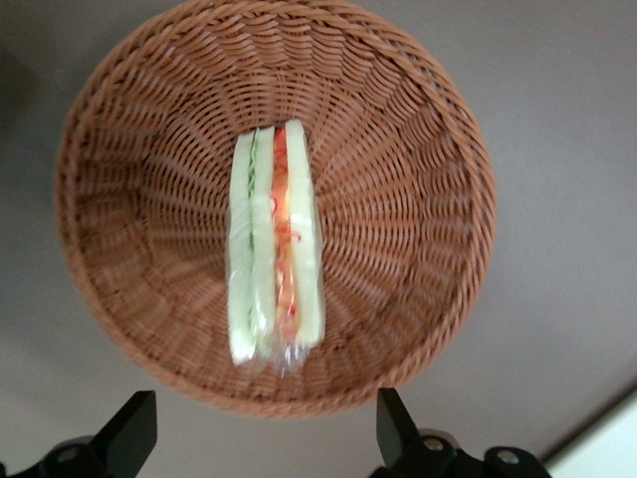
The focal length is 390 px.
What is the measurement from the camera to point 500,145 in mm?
289

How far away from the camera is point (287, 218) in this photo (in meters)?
0.222

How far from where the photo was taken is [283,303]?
0.680 feet

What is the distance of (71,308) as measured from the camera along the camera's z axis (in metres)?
0.339

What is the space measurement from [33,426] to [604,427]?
1.792ft

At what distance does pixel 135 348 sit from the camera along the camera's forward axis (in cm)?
28.8

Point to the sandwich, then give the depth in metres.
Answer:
(276, 260), 0.213 metres

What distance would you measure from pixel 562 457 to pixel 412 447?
1.195 feet

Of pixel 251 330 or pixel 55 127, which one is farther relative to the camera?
pixel 55 127

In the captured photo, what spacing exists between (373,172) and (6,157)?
28.5 centimetres

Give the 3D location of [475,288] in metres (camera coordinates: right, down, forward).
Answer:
(0.105, 0.030, 0.263)

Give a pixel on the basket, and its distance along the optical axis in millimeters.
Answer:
(100,148), 254 millimeters

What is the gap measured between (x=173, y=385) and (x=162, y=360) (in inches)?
0.82

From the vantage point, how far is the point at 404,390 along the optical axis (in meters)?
0.356

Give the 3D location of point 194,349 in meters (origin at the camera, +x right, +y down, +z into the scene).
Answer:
(-0.102, 0.085, 0.311)

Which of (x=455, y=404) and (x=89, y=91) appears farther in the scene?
(x=455, y=404)

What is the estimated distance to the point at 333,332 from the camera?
0.322 m

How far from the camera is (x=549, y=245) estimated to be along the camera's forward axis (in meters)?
0.311

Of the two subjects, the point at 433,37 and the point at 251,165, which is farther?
the point at 433,37
